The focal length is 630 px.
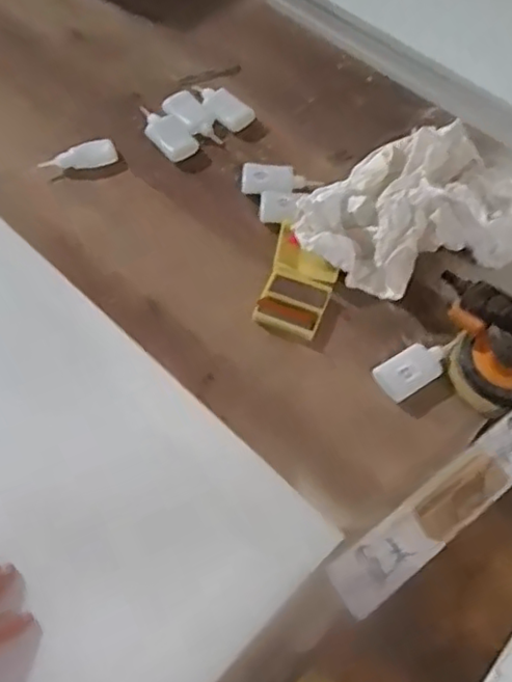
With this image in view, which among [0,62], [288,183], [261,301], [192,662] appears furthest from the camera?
[0,62]

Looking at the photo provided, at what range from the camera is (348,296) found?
0.749 m

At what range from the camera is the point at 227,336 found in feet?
2.338

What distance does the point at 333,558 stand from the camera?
574 millimetres

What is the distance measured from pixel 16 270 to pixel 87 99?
1.126 ft

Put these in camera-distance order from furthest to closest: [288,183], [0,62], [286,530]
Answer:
[0,62]
[288,183]
[286,530]

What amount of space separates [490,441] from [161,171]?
54.0cm

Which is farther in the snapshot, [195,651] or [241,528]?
[241,528]

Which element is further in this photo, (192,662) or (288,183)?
(288,183)

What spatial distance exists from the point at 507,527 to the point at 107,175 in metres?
0.636

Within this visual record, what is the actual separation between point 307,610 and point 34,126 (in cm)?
74.4

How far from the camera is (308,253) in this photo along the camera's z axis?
0.769 metres

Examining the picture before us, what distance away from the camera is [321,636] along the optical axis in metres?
0.535

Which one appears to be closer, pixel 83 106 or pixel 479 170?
pixel 479 170

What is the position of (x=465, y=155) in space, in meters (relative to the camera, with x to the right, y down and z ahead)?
(0.273, -0.242, 0.833)

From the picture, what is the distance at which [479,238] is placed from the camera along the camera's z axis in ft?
2.481

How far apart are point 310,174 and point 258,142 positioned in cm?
8.9

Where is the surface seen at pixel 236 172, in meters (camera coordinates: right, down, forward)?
(-0.027, -0.228, 0.869)

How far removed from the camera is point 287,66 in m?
0.968

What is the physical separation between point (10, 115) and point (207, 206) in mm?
331

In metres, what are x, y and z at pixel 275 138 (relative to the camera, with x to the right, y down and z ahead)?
(0.028, -0.282, 0.893)

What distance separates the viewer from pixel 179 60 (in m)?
0.970

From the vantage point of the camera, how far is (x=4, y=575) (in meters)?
0.546
